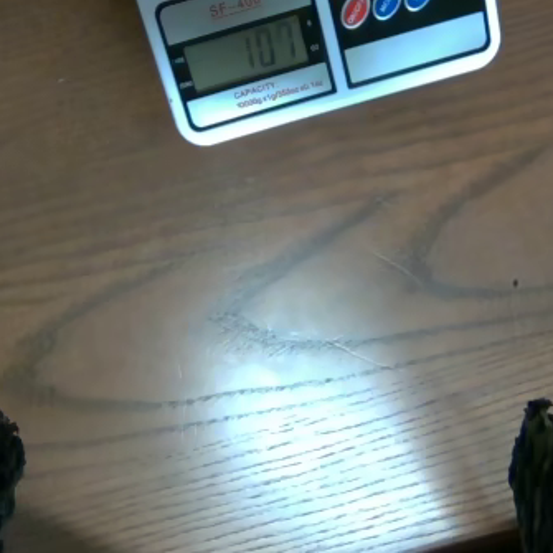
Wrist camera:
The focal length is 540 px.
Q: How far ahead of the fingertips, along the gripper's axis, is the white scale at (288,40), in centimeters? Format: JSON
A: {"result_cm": 18.1}
